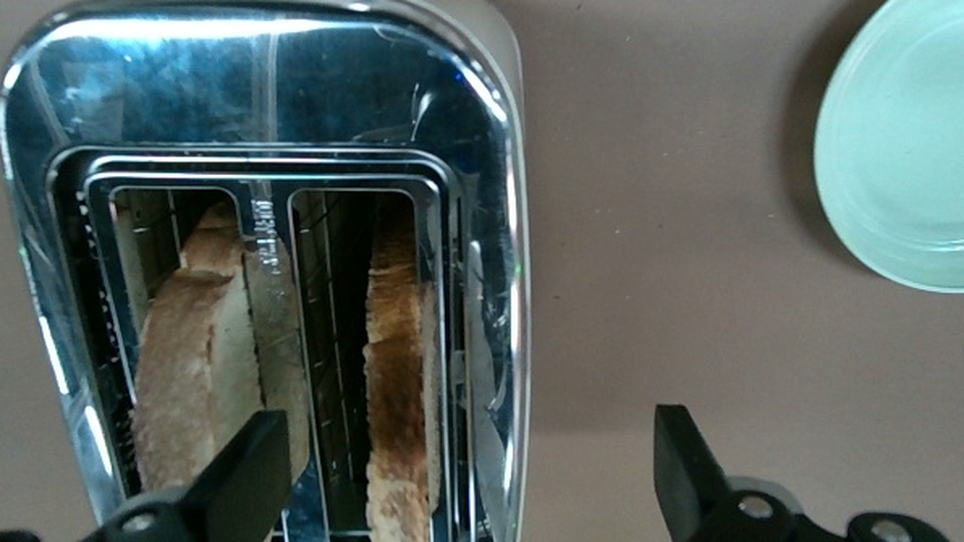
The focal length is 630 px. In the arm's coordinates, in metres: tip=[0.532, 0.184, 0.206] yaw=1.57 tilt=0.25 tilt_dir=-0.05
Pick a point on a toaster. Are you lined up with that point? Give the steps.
Toaster: pixel (277, 89)
Where the gripper would land: (482, 348)
Error right in the picture ≈ -0.051 m
Error up in the picture ≈ 0.084 m
Picture right, in the arm's axes = (cos(yaw), sin(yaw)) = (cos(1.57), sin(1.57)) = (0.001, 1.000)
Picture up, in the arm's axes = (-sin(yaw), cos(yaw)) = (-1.000, 0.001)
Move = error right × picture right + error up × picture up = -0.051 × (0.001, 1.000) + 0.084 × (-1.000, 0.001) = (-0.084, -0.051) m
Target = tip + move = (0.532, 0.184) + (-0.084, -0.051) = (0.448, 0.133) m
Length of the move = √((-0.084)² + (-0.051)²) = 0.098 m
Lined up (within 0.02 m)? 0.098 ≥ 0.02, so no
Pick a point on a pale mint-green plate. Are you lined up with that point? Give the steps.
Pale mint-green plate: pixel (921, 138)
Where the gripper would land: (482, 348)
Error right in the picture ≈ 0.240 m
Error up in the picture ≈ 0.017 m
Picture right, in the arm's axes = (cos(yaw), sin(yaw)) = (cos(1.57), sin(1.57)) = (0.001, 1.000)
Picture up, in the arm's axes = (-sin(yaw), cos(yaw)) = (-1.000, 0.001)
Move = error right × picture right + error up × picture up = 0.240 × (0.001, 1.000) + 0.017 × (-1.000, 0.001) = (-0.017, 0.240) m
Target = tip + move = (0.532, 0.184) + (-0.017, 0.240) = (0.515, 0.424) m
Length of the move = √((-0.017)² + 0.240²) = 0.241 m
Lined up (within 0.02 m)? 0.241 ≥ 0.02, so no
